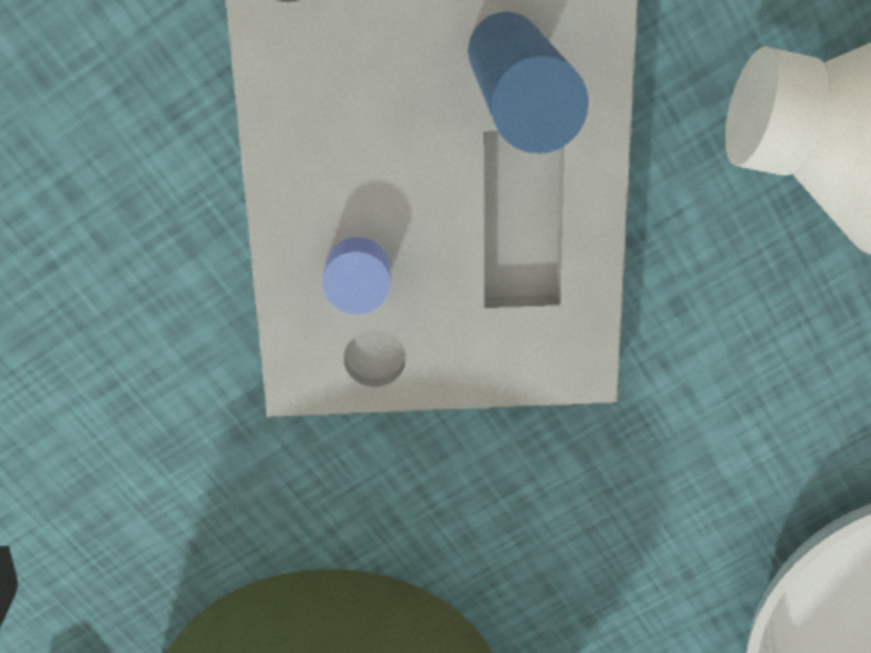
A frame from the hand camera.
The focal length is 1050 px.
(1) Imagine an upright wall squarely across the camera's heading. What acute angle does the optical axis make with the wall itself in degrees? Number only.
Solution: 24
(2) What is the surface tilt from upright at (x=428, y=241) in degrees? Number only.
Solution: 90
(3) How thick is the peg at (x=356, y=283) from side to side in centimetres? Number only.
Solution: 2
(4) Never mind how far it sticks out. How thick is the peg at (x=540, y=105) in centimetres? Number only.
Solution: 2
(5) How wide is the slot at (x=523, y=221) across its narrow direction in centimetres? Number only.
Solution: 2
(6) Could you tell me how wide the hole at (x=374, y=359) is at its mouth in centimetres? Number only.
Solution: 2
